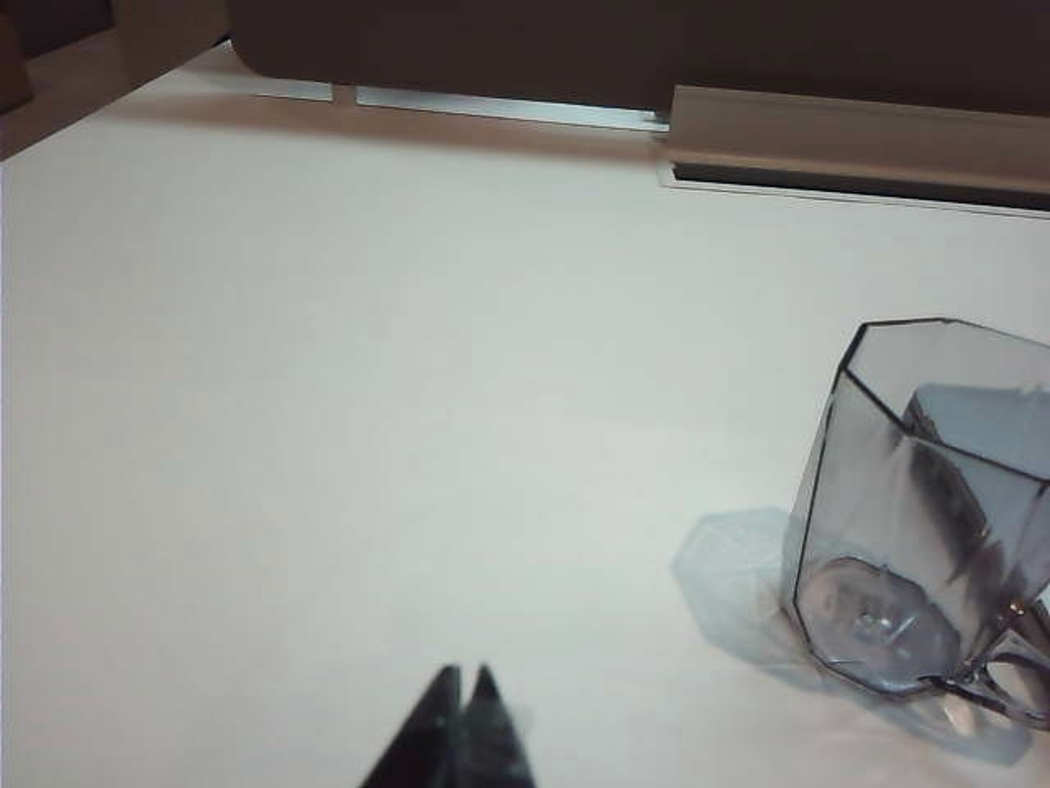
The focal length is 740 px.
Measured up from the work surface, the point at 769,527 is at 0.0 cm.
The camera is 22.0 cm above the work surface.
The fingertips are 13.3 cm off the work surface.
